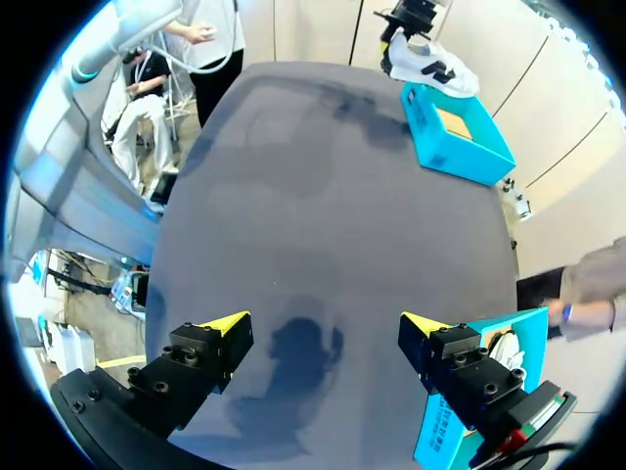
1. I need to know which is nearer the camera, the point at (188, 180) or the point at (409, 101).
The closer one is the point at (188, 180).
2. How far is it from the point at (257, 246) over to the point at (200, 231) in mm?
Best guess: 142 mm.
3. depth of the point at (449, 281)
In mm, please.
Around 400 mm.
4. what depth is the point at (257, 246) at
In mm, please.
It's roughly 388 mm from the lens.
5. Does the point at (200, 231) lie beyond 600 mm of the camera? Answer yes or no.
no
